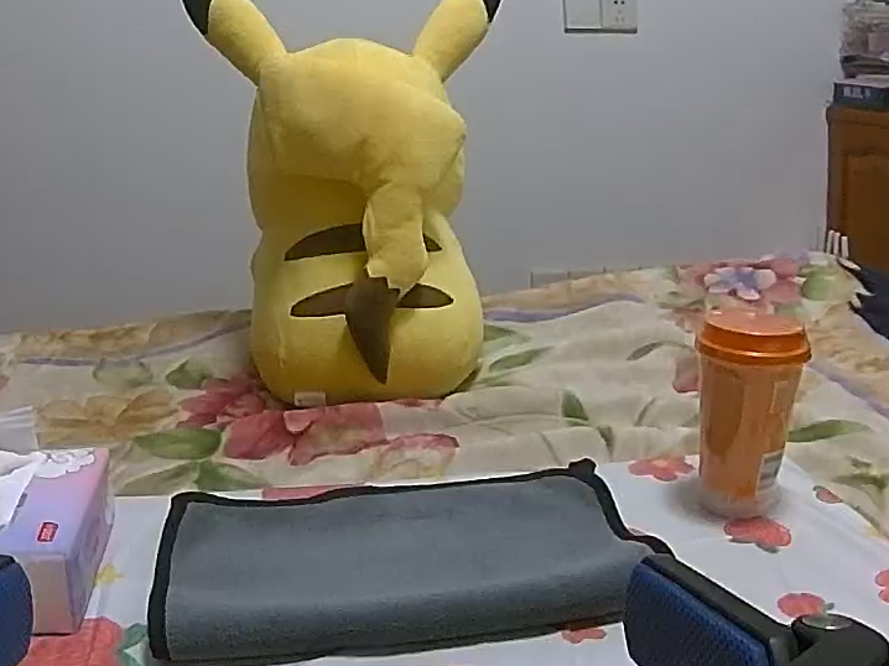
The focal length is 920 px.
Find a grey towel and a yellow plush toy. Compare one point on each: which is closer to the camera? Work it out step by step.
Grey towel: at (438, 563), depth: about 53.7 cm
Yellow plush toy: at (363, 284), depth: about 83.7 cm
Compare the depths: 53.7 < 83.7
Answer: grey towel
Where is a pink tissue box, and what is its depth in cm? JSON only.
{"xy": [61, 524], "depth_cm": 51.4}
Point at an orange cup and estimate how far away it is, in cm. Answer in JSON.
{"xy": [748, 357], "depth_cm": 55.6}
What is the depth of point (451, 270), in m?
0.915
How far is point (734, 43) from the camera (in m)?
1.838
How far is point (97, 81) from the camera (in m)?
1.745
